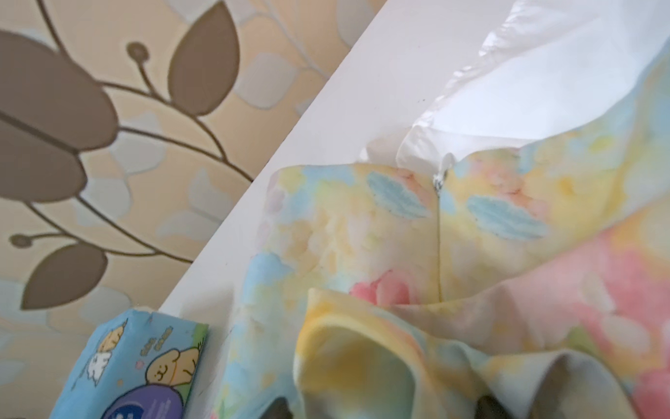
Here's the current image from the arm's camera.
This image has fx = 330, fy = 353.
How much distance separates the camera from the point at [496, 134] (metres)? Its depth is about 0.150 m.
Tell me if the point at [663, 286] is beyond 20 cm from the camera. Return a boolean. false
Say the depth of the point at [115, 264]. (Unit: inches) It's roughly 17.8 in from the lens.
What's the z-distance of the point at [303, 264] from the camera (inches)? It's about 5.4 in away.
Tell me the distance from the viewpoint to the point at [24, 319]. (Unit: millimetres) About 455 mm from the camera.
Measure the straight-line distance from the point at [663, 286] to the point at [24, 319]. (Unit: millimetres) That's roughly 603 mm.
